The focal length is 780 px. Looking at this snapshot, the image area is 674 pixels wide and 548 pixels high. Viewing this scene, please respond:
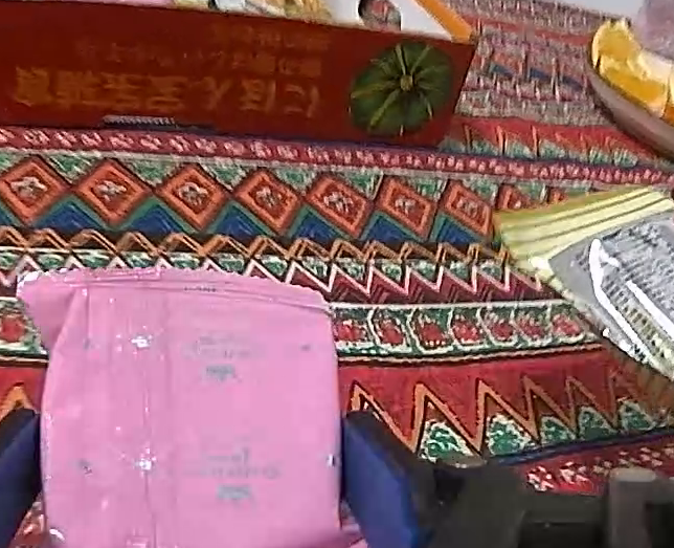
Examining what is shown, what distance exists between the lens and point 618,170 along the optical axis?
19.36 inches

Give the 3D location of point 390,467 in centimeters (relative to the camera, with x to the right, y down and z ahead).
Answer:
(0.9, 3.1, 12.3)

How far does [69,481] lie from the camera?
0.127 meters

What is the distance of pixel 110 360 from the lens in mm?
144

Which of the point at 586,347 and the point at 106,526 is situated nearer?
the point at 106,526

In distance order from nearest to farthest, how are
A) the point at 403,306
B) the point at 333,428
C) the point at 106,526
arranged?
the point at 106,526, the point at 333,428, the point at 403,306

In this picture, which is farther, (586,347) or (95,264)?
(586,347)

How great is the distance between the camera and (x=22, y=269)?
27.6cm

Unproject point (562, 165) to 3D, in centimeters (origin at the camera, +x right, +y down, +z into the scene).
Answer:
(14.3, -6.6, 47.6)

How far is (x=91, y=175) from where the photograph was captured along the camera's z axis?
33.6cm

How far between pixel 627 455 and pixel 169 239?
204 millimetres

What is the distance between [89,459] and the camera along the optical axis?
5.11 inches

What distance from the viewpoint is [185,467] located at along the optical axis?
133 millimetres

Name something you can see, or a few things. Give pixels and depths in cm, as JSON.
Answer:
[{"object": "flat pink snack packet", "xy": [191, 440], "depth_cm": 13.7}, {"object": "shallow red cardboard box", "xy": [149, 73], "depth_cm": 35.3}]

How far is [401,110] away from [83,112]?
167 millimetres

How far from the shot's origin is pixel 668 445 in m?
0.296

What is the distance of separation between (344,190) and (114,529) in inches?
10.75

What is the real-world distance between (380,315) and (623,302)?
0.114m
